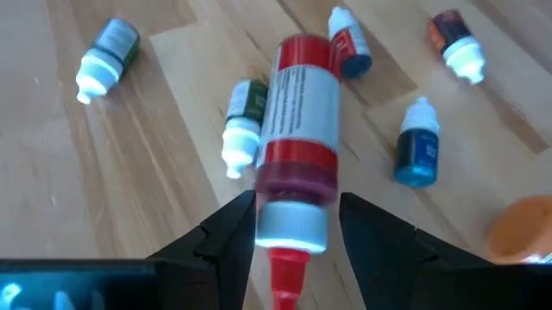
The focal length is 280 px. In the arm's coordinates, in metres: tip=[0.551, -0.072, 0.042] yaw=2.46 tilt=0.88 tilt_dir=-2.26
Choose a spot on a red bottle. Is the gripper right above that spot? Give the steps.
Red bottle: pixel (296, 186)
Going straight down, the gripper lands at: (303, 206)
Gap right in the image ≈ -0.004 m
Gap up in the image ≈ 0.003 m
Image right, in the arm's axes = (cos(yaw), sin(yaw)) = (cos(2.46), sin(2.46)) = (-0.777, 0.630)
Image up, in the arm's axes = (-sin(yaw), cos(yaw)) = (-0.630, -0.777)
Move = gap right × image right + gap up × image up = -0.004 × (-0.777, 0.630) + 0.003 × (-0.630, -0.777) = (0.001, -0.005) m
New position = tip + move = (0.551, -0.072) + (0.001, -0.005) = (0.552, -0.077) m
Distance to move = √(0.001² + (-0.005)²) = 0.005 m
Lined up (within 0.02 m)? 0.005 < 0.02, so yes
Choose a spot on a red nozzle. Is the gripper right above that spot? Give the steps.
Red nozzle: pixel (290, 259)
Going straight down, the gripper lands at: (303, 206)
Gap right in the image ≈ -0.006 m
Gap up in the image ≈ -0.021 m
Image right, in the arm's axes = (cos(yaw), sin(yaw)) = (cos(2.46), sin(2.46)) = (-0.777, 0.630)
Image up, in the arm's axes = (-sin(yaw), cos(yaw)) = (-0.630, -0.777)
Move = gap right × image right + gap up × image up = -0.006 × (-0.777, 0.630) + (-0.021) × (-0.630, -0.777) = (0.018, 0.013) m
New position = tip + move = (0.551, -0.072) + (0.018, 0.013) = (0.569, -0.059) m
Distance to move = √(0.018² + 0.013²) = 0.022 m
Lined up (within 0.02 m)? 0.022 ≥ 0.02, so no
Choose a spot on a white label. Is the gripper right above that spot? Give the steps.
White label: pixel (117, 38)
Going straight down, the gripper lands at: (303, 206)
Gap right in the image ≈ -0.095 m
Gap up in the image ≈ 0.090 m
Image right, in the arm's axes = (cos(yaw), sin(yaw)) = (cos(2.46), sin(2.46)) = (-0.777, 0.630)
Image up, in the arm's axes = (-sin(yaw), cos(yaw)) = (-0.630, -0.777)
Move = gap right × image right + gap up × image up = -0.095 × (-0.777, 0.630) + 0.090 × (-0.630, -0.777) = (0.017, -0.130) m
New position = tip + move = (0.551, -0.072) + (0.017, -0.130) = (0.568, -0.202) m
Distance to move = √(0.017² + (-0.130)²) = 0.131 m
Lined up (within 0.02 m)? 0.131 ≥ 0.02, so no
